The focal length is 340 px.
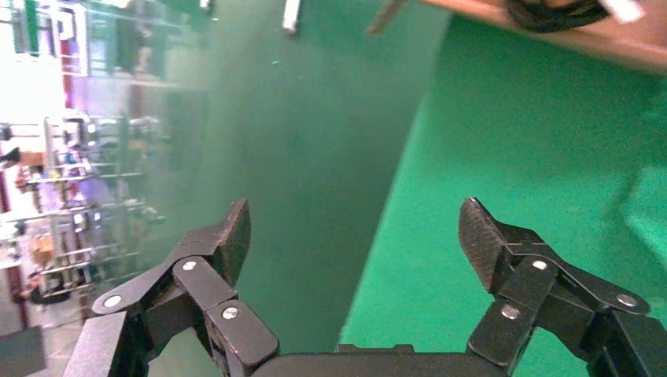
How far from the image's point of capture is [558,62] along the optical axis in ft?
0.794

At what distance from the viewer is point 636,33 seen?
208mm

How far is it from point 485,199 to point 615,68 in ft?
0.411

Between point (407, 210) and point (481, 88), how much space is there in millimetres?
136

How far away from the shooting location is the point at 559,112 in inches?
9.71

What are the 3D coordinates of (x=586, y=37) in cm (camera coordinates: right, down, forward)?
(14.5, -9.0, 19.5)

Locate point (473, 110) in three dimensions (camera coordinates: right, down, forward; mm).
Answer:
(119, -70, 291)

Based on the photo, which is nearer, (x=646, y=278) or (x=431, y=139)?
(x=646, y=278)

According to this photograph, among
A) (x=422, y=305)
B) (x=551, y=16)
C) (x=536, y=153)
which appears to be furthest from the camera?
(x=422, y=305)

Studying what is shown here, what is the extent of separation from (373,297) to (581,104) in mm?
284

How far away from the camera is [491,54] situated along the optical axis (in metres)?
0.273

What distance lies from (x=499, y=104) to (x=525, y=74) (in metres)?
0.028

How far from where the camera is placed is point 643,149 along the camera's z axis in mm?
215

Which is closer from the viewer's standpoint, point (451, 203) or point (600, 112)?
point (600, 112)

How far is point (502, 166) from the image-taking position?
0.281 m

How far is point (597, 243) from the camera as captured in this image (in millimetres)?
241

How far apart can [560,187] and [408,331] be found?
22.1cm

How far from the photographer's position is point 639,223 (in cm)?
22.1

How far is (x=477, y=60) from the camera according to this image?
28.2 centimetres

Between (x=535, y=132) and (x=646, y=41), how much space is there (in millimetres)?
79

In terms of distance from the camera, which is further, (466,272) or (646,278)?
(466,272)

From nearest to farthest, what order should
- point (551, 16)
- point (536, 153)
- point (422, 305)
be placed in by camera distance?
point (551, 16) < point (536, 153) < point (422, 305)

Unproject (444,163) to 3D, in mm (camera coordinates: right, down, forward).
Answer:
(102, -27, 318)
